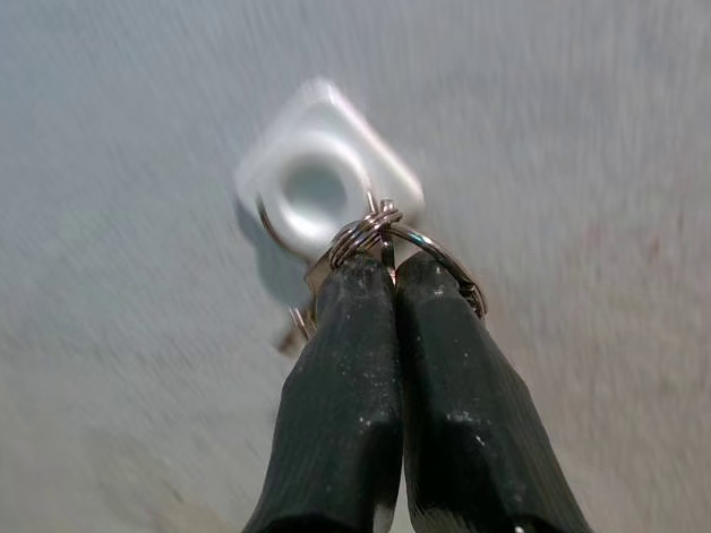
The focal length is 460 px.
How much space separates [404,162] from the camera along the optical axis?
108 mm

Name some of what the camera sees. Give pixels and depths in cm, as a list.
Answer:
- white square plastic hook plate (319, 187): 11.2 cm

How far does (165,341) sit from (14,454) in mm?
136

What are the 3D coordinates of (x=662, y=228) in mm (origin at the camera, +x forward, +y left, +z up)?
(94, -63, 8)

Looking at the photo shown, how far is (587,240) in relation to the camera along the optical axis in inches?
3.95

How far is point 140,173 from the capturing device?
14.2 cm

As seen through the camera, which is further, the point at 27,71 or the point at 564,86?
the point at 27,71

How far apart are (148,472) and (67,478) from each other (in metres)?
0.06

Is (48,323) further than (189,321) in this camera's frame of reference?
Yes

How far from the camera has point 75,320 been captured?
179 mm

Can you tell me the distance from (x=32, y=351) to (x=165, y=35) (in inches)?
5.94

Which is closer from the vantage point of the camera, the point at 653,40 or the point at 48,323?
the point at 653,40

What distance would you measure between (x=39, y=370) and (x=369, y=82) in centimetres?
19.0

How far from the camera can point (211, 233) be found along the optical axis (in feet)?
0.46

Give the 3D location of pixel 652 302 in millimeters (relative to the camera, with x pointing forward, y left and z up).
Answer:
(100, -65, -8)

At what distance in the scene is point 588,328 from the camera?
0.351 feet

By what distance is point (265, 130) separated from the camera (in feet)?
0.39

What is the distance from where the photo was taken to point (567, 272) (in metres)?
0.10
